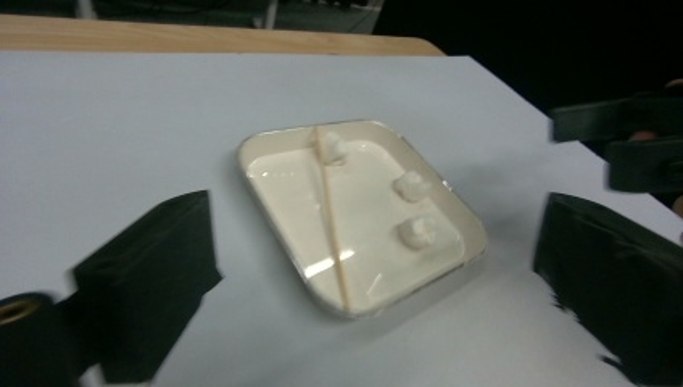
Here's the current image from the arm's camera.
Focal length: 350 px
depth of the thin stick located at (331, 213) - 245 mm
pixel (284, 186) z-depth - 251 mm
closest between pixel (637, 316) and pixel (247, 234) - Pixel (637, 316)
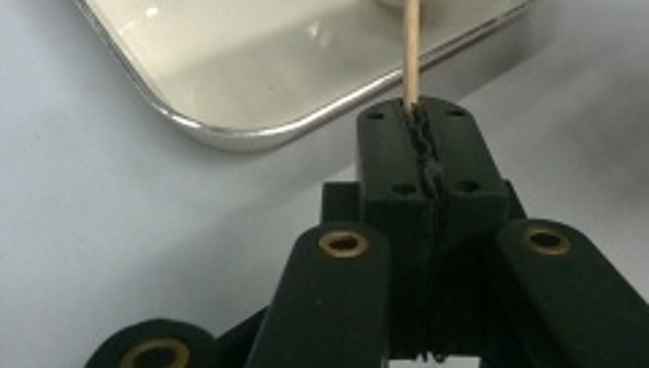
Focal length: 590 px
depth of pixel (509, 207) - 81 mm
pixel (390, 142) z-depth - 91 mm
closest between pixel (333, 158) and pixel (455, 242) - Pixel (455, 242)
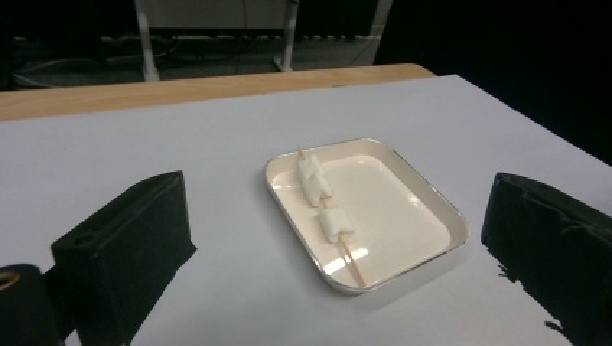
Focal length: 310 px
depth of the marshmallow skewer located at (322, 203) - 288 mm
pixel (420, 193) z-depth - 311 mm
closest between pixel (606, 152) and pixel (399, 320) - Pixel (399, 320)
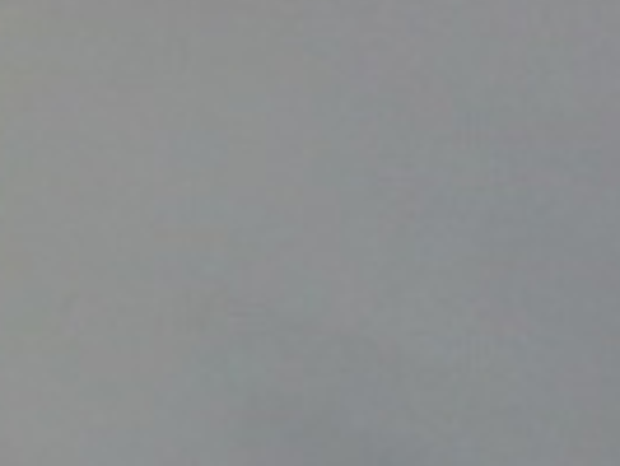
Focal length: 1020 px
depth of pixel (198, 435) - 194 mm
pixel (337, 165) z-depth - 258 mm
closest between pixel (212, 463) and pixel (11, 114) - Pixel (212, 463)
